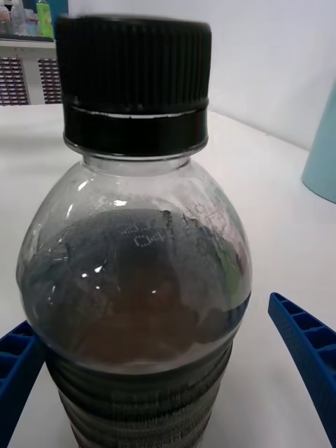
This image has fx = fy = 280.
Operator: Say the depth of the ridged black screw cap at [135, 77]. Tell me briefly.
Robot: Maybe 6.9 centimetres.
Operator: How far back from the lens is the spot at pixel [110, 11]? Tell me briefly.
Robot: 130.6 centimetres, roughly.
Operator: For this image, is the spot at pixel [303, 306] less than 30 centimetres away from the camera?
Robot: Yes
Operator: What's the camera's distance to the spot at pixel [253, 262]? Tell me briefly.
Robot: Approximately 27.1 centimetres.
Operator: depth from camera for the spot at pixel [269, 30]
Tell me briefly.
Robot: It's 58.3 centimetres away.
